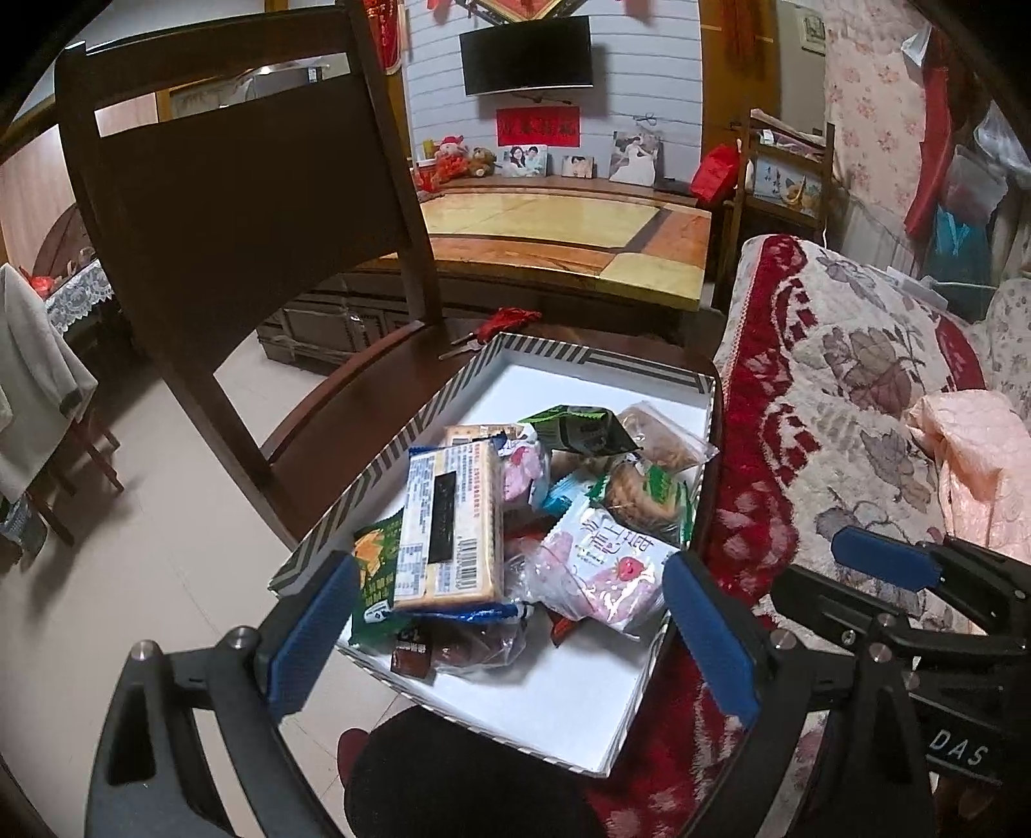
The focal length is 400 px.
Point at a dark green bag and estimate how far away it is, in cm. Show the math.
Position in the image: (580, 429)
Endpoints: (533, 428), (628, 434)
Span in pixels = sqrt((628 - 533)^2 + (434 - 428)^2) = 95 px
Physical span: about 6.2 cm
Distance = focal length * physical span / span in pixels = 400 * 6.2 / 95 = 26.1 cm
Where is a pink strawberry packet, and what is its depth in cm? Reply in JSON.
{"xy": [613, 561], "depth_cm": 19.8}
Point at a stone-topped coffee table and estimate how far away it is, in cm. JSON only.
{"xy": [568, 233], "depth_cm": 75.5}
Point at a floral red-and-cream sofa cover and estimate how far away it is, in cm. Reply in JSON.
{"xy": [838, 400], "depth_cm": 36.4}
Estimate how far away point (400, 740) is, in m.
0.175
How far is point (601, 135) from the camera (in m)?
1.500
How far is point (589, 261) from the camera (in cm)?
61.8
